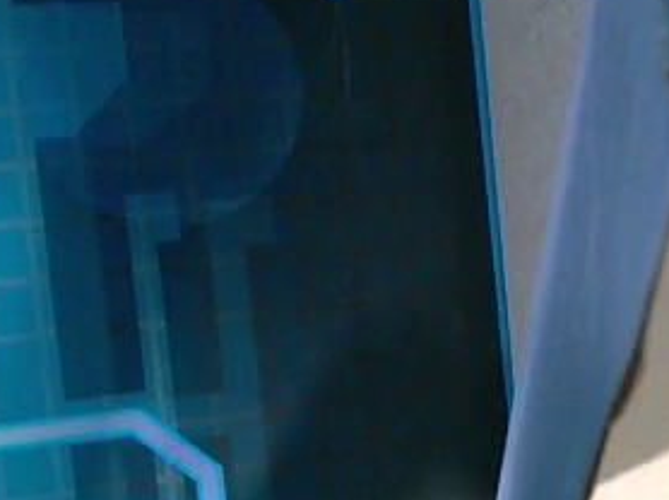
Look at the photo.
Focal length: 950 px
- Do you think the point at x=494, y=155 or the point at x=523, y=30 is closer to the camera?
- the point at x=523, y=30
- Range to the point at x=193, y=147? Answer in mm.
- ~678 millimetres
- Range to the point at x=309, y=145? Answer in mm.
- ~686 millimetres
